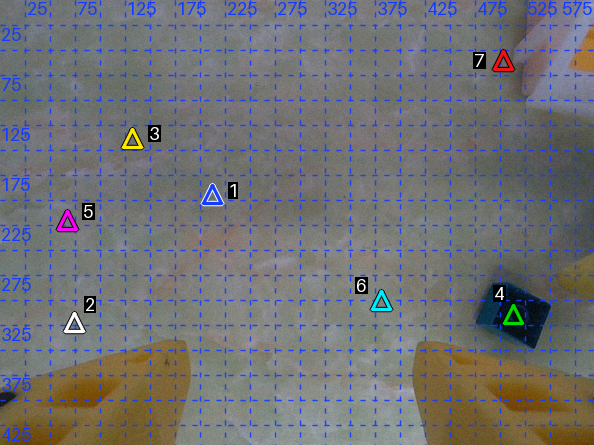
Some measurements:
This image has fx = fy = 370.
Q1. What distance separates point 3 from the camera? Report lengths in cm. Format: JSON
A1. {"result_cm": 27.1}

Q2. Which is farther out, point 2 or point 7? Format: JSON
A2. {"result": "point 7"}

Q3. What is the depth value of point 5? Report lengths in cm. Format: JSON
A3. {"result_cm": 25.7}

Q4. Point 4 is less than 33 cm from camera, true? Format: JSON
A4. {"result": true}

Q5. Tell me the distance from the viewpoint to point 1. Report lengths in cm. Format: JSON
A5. {"result_cm": 26.6}

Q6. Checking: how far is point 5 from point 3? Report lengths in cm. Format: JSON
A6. {"result_cm": 7.4}

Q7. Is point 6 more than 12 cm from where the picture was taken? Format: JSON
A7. {"result": true}

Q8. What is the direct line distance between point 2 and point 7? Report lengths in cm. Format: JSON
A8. {"result_cm": 38.2}

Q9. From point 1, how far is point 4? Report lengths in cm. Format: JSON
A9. {"result_cm": 22.4}

